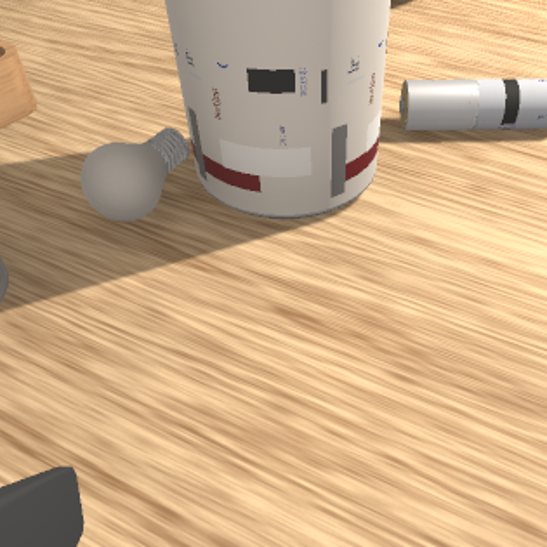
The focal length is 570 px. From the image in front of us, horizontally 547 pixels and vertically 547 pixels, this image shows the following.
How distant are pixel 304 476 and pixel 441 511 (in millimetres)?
36

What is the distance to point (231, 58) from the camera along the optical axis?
0.600 ft

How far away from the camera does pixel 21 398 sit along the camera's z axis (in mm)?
169

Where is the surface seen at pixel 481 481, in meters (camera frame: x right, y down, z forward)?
(0.054, 0.054, 0.139)

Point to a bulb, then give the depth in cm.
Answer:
(131, 174), 20.9 cm

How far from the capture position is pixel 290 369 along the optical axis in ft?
0.560

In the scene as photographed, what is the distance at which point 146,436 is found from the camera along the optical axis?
6.17 inches

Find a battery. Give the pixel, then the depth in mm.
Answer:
(481, 105), 252 mm

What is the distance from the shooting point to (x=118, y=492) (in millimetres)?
145

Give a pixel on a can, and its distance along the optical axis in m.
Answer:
(278, 19), 0.172 m

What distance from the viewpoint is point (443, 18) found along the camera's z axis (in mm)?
362

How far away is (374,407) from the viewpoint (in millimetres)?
159

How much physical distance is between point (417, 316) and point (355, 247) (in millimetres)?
39

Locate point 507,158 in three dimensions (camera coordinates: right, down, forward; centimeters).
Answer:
(10.2, -4.9, 24.8)

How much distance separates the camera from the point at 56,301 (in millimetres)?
198
